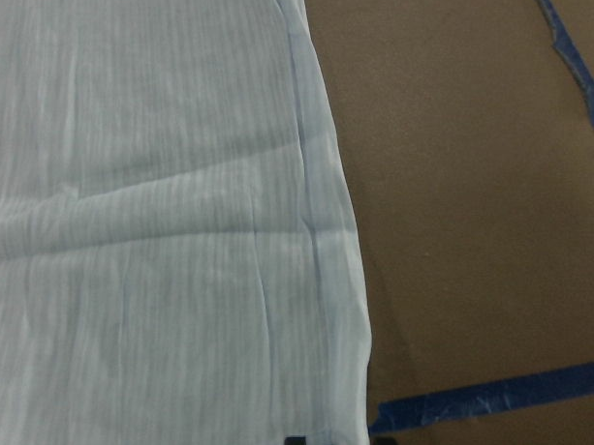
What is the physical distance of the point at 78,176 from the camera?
0.22m

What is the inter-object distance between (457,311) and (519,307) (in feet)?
0.07

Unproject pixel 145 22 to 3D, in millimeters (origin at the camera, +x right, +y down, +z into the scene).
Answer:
(-85, -112, 252)

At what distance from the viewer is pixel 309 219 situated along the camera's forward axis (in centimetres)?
18.9

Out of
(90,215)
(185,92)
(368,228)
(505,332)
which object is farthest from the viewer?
(185,92)

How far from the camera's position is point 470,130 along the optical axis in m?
0.20

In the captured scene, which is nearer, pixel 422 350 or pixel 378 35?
pixel 422 350

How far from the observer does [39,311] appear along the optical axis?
0.637 ft

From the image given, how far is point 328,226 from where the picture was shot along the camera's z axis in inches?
7.33

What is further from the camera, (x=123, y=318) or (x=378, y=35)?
(x=378, y=35)

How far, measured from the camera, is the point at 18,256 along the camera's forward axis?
207mm

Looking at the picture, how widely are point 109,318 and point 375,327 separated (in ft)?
0.36

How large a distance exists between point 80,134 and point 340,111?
13.1 centimetres

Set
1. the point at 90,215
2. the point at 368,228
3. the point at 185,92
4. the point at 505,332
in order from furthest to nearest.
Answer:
the point at 185,92 → the point at 90,215 → the point at 368,228 → the point at 505,332

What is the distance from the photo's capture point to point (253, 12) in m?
0.24

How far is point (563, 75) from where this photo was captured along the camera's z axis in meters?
0.20

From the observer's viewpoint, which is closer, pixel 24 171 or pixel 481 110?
pixel 481 110

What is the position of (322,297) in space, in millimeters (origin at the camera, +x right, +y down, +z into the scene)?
(10, 30, 176)

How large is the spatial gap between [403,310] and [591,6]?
174 millimetres

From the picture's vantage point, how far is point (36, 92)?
24.4 centimetres

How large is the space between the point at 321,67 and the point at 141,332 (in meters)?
0.15

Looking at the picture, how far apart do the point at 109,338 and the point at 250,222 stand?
0.07 m

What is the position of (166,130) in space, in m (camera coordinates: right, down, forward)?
(-0.064, -0.045, 0.221)
